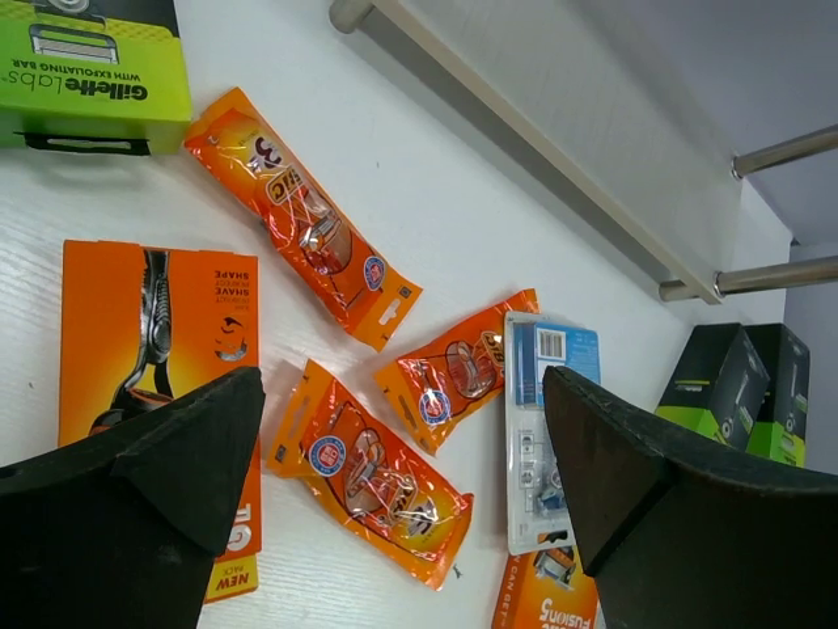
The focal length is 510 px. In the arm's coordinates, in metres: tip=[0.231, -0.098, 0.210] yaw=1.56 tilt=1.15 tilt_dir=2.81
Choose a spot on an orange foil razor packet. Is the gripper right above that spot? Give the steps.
Orange foil razor packet: at (449, 379)
Where the gripper would land: (222, 390)
Error right in the picture ~ 0.162 m
Error up in the picture ~ 0.011 m
Picture right, in the arm's axes = (cos(yaw), sin(yaw)) = (cos(1.56), sin(1.56)) = (0.011, 1.000)
Picture up, in the arm's axes = (-sin(yaw), cos(yaw)) = (-1.000, 0.011)
Move = error right * picture right + error up * picture up = 0.162 * (0.011, 1.000) + 0.011 * (-1.000, 0.011) = (-0.009, 0.162) m
Goal = tip + move = (0.231, -0.098) + (-0.009, 0.162) = (0.222, 0.064) m
Distance to move = sqrt((-0.009)**2 + 0.162**2) = 0.162 m
Lined up (within 0.02 m)? 0.162 >= 0.02, so no
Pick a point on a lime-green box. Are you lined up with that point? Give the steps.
Lime-green box: at (94, 81)
Where the gripper would land: (222, 390)
Error right in the picture ~ -0.083 m
Error up in the picture ~ 0.146 m
Picture right, in the arm's axes = (cos(yaw), sin(yaw)) = (cos(1.56), sin(1.56)) = (0.011, 1.000)
Picture up, in the arm's axes = (-sin(yaw), cos(yaw)) = (-1.000, 0.011)
Move = error right * picture right + error up * picture up = -0.083 * (0.011, 1.000) + 0.146 * (-1.000, 0.011) = (-0.147, -0.081) m
Goal = tip + move = (0.231, -0.098) + (-0.147, -0.081) = (0.084, -0.179) m
Distance to move = sqrt((-0.147)**2 + (-0.081)**2) = 0.168 m
Lined up (within 0.02 m)? 0.168 >= 0.02, so no
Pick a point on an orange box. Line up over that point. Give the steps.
Orange box: at (159, 321)
Where the gripper would land: (222, 390)
Error right in the picture ~ -0.042 m
Error up in the picture ~ 0.037 m
Picture right, in the arm's axes = (cos(yaw), sin(yaw)) = (cos(1.56), sin(1.56)) = (0.011, 1.000)
Picture up, in the arm's axes = (-sin(yaw), cos(yaw)) = (-1.000, 0.011)
Move = error right * picture right + error up * picture up = -0.042 * (0.011, 1.000) + 0.037 * (-1.000, 0.011) = (-0.037, -0.042) m
Goal = tip + move = (0.231, -0.098) + (-0.037, -0.042) = (0.194, -0.140) m
Distance to move = sqrt((-0.037)**2 + (-0.042)**2) = 0.056 m
Lined up before moving (within 0.02 m)? 0.056 >= 0.02, so no
